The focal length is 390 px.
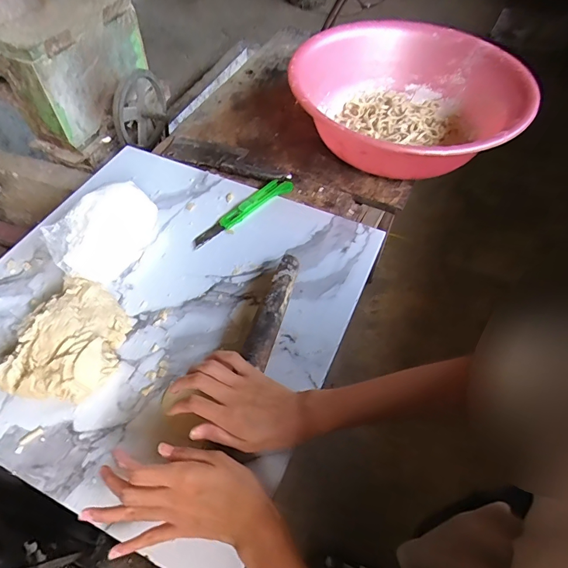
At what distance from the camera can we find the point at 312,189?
0.672m

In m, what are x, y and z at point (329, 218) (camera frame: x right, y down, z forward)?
(0.072, -0.103, 0.611)

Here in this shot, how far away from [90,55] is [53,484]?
3.089 ft

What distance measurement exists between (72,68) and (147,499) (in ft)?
3.112

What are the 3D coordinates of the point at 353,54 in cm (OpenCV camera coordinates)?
(14.7, -48.9, 82.0)

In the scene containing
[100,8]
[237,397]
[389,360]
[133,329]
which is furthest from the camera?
[389,360]

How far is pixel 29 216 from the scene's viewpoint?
1.135 meters

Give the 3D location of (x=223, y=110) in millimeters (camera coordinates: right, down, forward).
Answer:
(-124, -356, 791)

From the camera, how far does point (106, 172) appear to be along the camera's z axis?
65.3cm

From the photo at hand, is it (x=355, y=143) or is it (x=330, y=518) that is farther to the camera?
(x=330, y=518)

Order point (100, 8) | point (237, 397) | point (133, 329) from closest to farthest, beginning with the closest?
point (237, 397) < point (133, 329) < point (100, 8)

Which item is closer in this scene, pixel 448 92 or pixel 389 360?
pixel 448 92

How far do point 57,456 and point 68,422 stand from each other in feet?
0.116

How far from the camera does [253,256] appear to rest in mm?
567

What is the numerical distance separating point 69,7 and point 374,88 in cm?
73.9

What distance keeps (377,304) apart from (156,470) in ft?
4.217

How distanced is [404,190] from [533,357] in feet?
4.805

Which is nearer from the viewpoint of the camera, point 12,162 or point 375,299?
point 12,162

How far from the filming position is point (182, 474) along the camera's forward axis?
0.345 m

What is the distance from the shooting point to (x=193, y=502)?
1.123 feet

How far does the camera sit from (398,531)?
1.179 meters

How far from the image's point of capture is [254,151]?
73.2 cm

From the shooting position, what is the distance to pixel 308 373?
1.541ft
